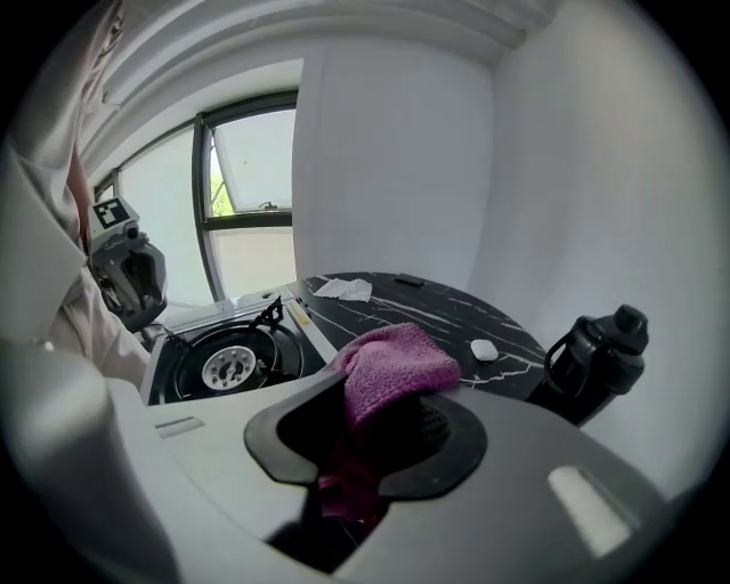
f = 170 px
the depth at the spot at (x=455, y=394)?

around 0.067 metres

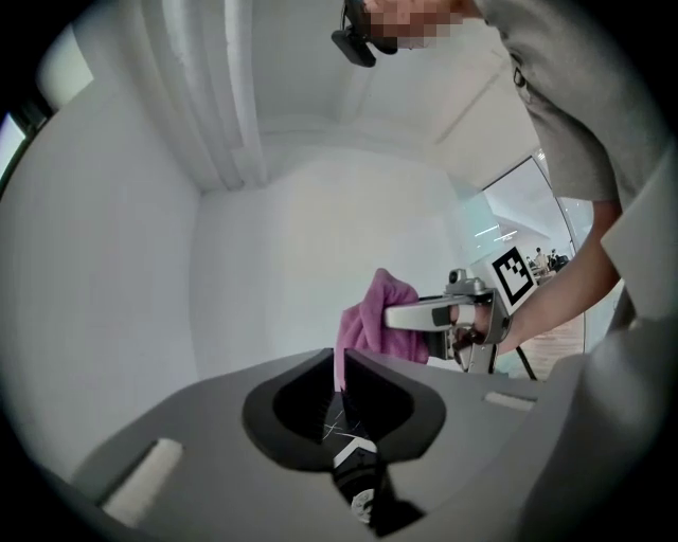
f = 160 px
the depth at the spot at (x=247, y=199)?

around 1.059 metres

